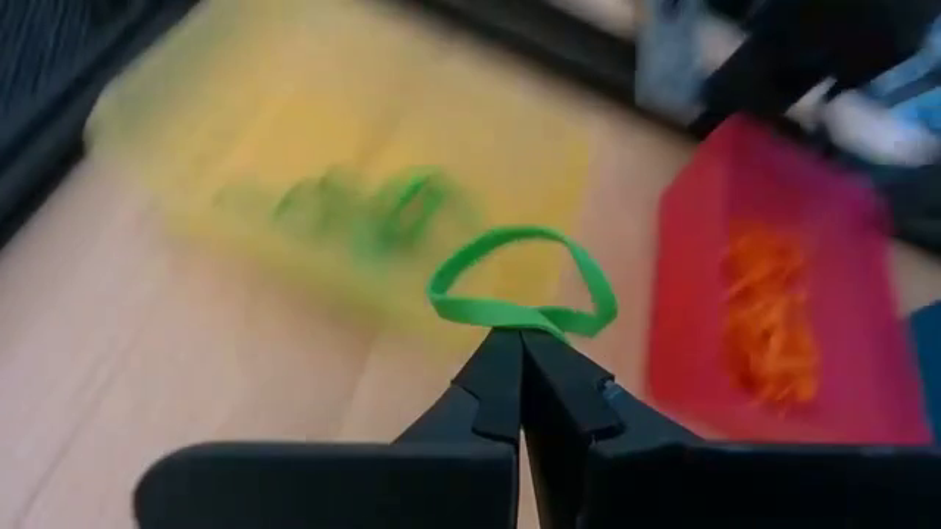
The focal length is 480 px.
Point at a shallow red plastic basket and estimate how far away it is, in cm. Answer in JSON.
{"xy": [753, 178], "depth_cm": 31.2}
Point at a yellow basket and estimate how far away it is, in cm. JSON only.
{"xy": [291, 88], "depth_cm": 27.5}
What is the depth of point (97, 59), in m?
0.238
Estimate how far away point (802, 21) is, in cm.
29.8
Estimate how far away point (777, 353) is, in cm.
28.0
